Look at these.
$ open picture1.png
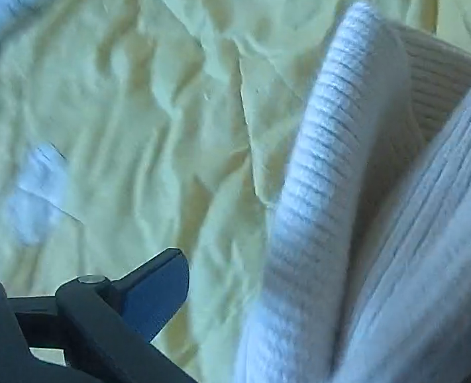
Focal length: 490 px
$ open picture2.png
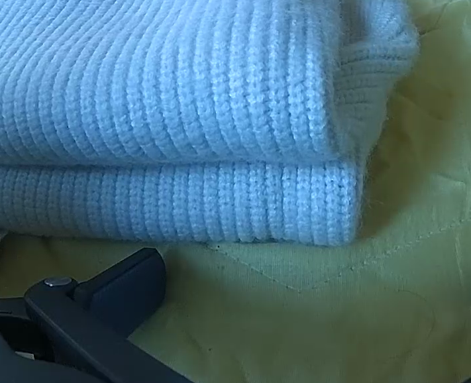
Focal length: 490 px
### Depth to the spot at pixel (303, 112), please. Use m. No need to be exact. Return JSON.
{"result_m": 0.11}

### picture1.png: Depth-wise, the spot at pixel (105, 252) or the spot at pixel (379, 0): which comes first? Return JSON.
{"result": "spot at pixel (379, 0)"}

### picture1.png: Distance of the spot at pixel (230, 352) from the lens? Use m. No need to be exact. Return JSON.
{"result_m": 0.22}

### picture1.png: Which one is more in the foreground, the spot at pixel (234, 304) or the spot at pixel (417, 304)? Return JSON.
{"result": "spot at pixel (417, 304)"}

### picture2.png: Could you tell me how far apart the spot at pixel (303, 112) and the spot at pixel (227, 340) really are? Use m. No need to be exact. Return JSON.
{"result_m": 0.07}

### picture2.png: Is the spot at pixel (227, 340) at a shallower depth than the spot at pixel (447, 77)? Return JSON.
{"result": true}

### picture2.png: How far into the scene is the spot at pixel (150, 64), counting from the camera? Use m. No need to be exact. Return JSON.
{"result_m": 0.13}

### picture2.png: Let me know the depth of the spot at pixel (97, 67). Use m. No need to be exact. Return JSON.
{"result_m": 0.13}

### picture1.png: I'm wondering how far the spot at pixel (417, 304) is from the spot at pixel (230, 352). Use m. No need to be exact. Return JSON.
{"result_m": 0.13}

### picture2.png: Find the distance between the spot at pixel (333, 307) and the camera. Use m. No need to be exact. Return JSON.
{"result_m": 0.14}

